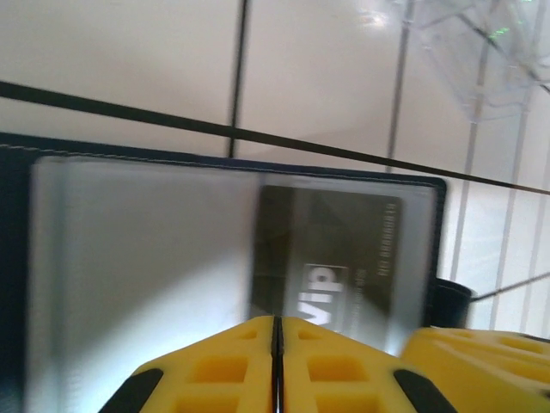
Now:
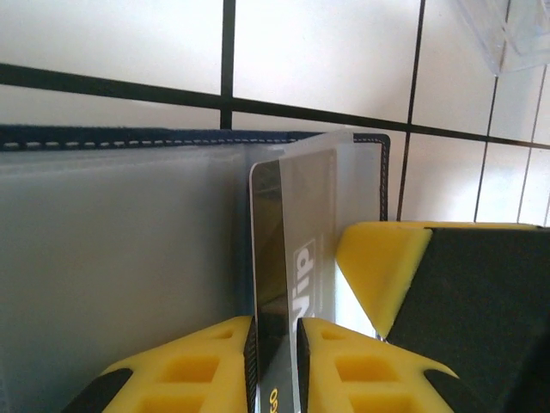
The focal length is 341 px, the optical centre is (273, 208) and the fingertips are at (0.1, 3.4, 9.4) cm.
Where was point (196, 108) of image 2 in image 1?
[201, 133]
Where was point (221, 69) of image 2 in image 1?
[230, 105]
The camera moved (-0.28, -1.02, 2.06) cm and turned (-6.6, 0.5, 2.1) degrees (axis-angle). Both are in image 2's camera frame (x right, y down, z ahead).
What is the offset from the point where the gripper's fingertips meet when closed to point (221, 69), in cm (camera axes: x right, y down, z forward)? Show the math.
Same point in image 1: (230, 105)
Lens distortion: small
Corrected for the turn = (230, 105) rotated by (6.6, -0.5, -2.1) degrees = (220, 62)
Disparity in y = 62 - 69 = -7 px, too small to triangulate
Depth by eye ~ 9.4 cm
Right of the camera = (x - centre x) * depth / focal length = (221 - 273) * 9.4 / 341 = -1.4 cm
Down from the camera = (y - centre y) * depth / focal length = (69 - 208) * 9.4 / 341 = -3.8 cm
Offset = (right, down, depth) - fingertips = (-1.4, -3.8, 9.4) - (0.1, 3.4, 9.4) = (-1.5, -7.2, 0.0) cm
Between the fingers? no
